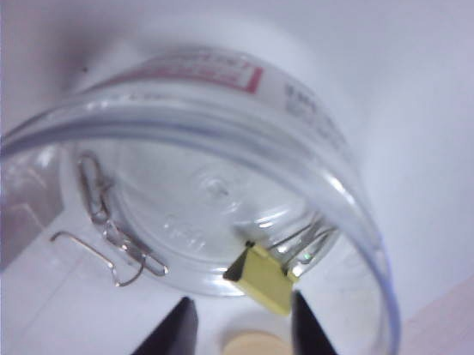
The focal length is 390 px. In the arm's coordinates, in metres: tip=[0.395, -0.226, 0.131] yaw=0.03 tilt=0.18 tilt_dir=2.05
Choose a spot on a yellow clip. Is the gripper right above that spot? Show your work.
Yellow clip: at (262, 279)
Spot straight below the gripper: (267, 212)
Offset right in the picture ≈ 0.000 m
Offset up in the picture ≈ -0.021 m
Picture right, in the arm's axes = (cos(yaw), sin(yaw)) = (cos(0.03), sin(0.03)) = (1.000, 0.030)
Picture up, in the arm's axes = (-sin(yaw), cos(yaw)) = (-0.030, 1.000)
Move = offset right · picture right + offset up · picture up = 0.000 · (1.000, 0.030) + (-0.021) · (-0.030, 1.000) = (0.001, -0.021) m
Goal = tip + move = (0.395, -0.226) + (0.001, -0.021) = (0.396, -0.247) m
Length of the move = √(0.001² + (-0.021)²) = 0.021 m
Lined up (within 0.02 m)? 0.021 ≥ 0.02, so no
